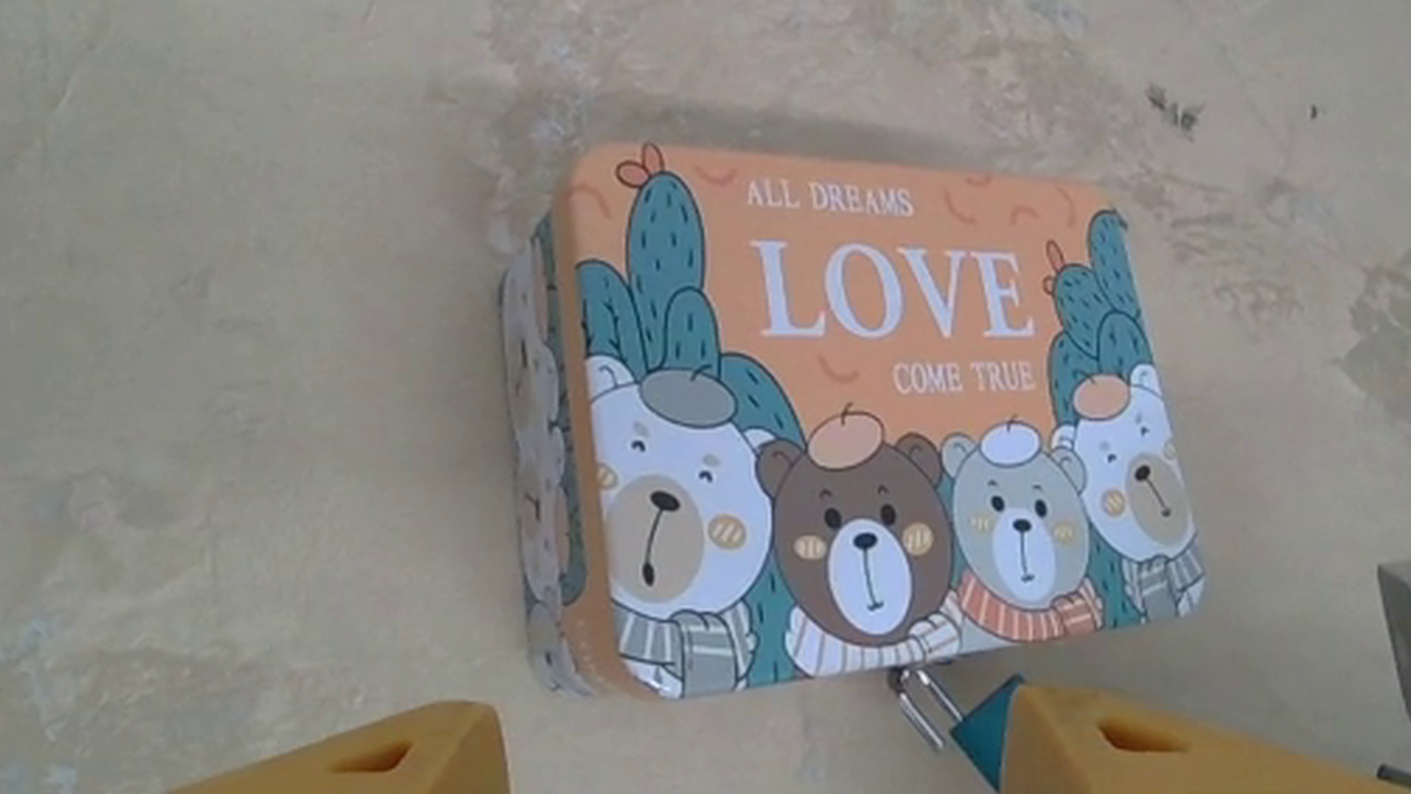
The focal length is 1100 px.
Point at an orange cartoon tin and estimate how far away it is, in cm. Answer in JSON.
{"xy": [840, 408], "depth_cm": 26.7}
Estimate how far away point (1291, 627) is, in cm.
41.4
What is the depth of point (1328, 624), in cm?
42.2
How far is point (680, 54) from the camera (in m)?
0.370
